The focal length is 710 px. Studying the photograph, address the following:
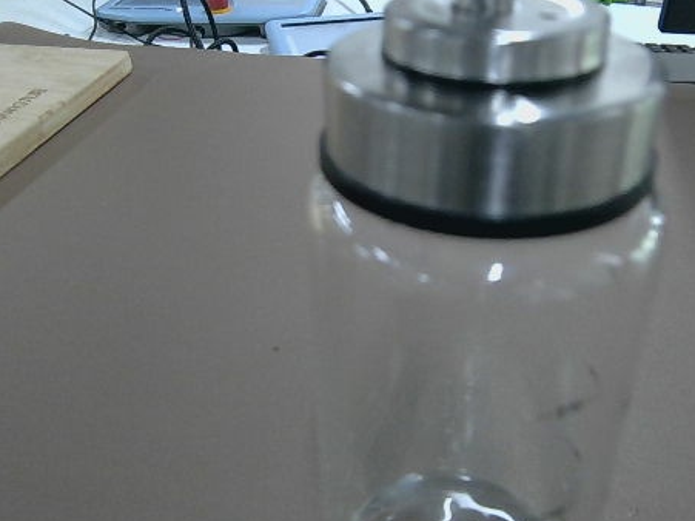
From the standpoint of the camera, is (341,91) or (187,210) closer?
(341,91)

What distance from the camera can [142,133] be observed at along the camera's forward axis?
46.5 centimetres

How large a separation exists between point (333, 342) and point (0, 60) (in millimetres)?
382

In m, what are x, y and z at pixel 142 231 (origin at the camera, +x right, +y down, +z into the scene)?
(-0.104, -0.015, 0.371)

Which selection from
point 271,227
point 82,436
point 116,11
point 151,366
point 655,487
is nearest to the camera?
point 655,487

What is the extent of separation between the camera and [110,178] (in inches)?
16.42

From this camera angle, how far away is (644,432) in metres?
0.255

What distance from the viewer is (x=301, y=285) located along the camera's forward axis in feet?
1.084

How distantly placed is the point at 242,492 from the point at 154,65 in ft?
1.370

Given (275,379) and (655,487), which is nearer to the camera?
(655,487)

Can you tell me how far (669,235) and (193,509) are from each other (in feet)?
0.867

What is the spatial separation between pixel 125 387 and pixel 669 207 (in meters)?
0.291

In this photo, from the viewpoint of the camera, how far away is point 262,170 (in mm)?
424

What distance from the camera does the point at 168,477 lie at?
0.247m

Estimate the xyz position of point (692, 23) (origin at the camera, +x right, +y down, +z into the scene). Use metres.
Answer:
(0.272, -0.187, 0.537)

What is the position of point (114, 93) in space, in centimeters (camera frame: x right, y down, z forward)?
(-16.8, -12.1, 52.1)

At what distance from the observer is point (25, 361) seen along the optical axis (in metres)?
0.295

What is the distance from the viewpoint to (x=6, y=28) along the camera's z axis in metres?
0.623

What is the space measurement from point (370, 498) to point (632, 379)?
115 mm

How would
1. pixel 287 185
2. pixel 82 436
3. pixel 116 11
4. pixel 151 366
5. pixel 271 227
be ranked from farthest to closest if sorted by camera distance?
pixel 116 11, pixel 287 185, pixel 271 227, pixel 151 366, pixel 82 436

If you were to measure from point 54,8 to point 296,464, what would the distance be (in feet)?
3.344

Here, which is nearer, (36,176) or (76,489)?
(76,489)

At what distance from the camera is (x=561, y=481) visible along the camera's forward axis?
0.241 meters
